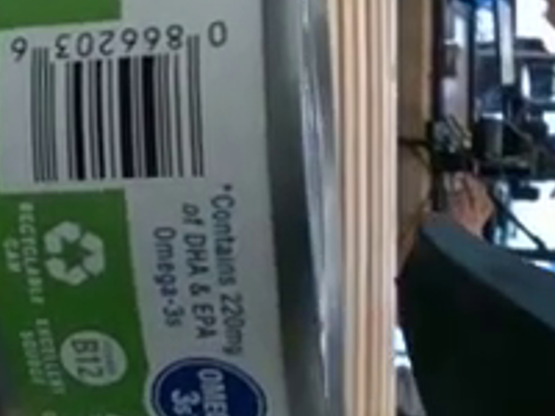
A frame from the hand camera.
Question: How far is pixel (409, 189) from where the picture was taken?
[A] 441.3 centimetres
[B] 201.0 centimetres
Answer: [B] 201.0 centimetres

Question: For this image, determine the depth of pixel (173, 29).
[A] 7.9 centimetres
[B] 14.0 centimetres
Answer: [A] 7.9 centimetres

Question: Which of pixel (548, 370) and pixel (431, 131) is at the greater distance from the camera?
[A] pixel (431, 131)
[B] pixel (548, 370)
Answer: [A] pixel (431, 131)

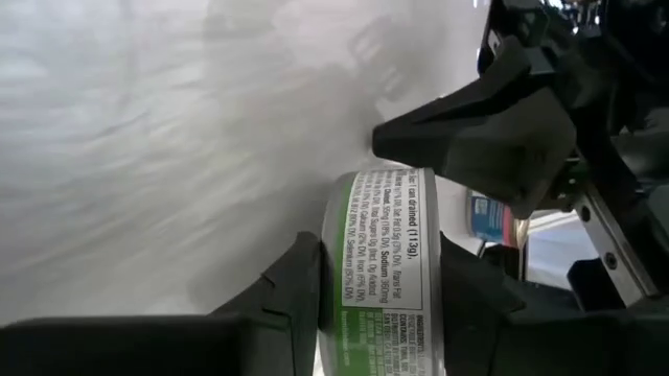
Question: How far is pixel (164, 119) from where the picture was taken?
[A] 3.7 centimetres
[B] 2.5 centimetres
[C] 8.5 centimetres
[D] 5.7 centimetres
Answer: [C] 8.5 centimetres

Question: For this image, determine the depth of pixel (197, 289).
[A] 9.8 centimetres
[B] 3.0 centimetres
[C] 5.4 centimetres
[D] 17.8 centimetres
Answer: [A] 9.8 centimetres

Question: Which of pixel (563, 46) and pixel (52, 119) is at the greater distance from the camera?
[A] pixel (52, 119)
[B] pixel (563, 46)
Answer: [B] pixel (563, 46)

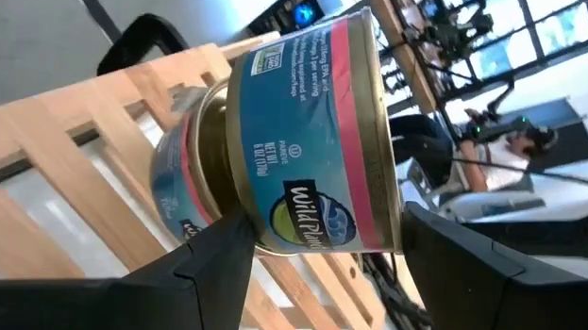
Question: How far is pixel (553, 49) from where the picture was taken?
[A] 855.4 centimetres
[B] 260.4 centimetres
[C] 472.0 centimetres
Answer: [B] 260.4 centimetres

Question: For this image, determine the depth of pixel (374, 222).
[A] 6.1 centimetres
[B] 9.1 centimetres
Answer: [B] 9.1 centimetres

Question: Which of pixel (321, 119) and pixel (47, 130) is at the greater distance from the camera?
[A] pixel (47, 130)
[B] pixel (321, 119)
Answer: [A] pixel (47, 130)

